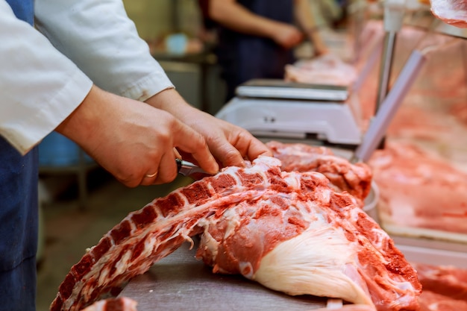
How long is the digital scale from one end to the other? Physically, the digital scale is about 0.30 meters in length.
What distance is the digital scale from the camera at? The depth of the digital scale is 1.73 meters.
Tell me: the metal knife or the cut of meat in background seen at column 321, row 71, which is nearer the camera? The nearer to the camera, of the metal knife and the cut of meat in background seen at column 321, row 71, is the metal knife.
